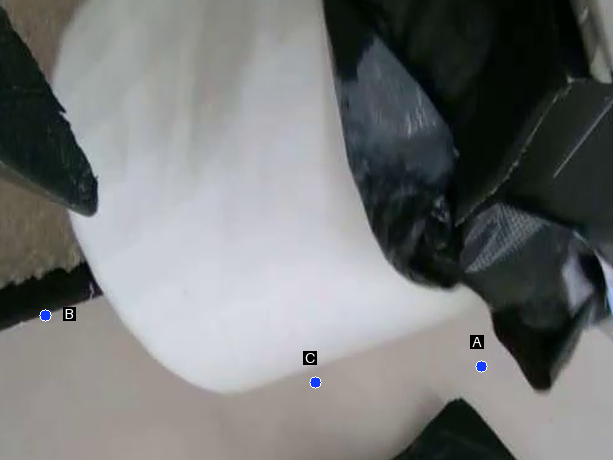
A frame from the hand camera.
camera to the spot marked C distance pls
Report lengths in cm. Maybe 52.9 cm.
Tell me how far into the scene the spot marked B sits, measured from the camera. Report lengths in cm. The camera is 50.3 cm from the spot marked B.
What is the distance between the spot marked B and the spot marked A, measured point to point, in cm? It comes to 61.3 cm.
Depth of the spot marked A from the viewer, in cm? Roughly 61.7 cm from the viewpoint.
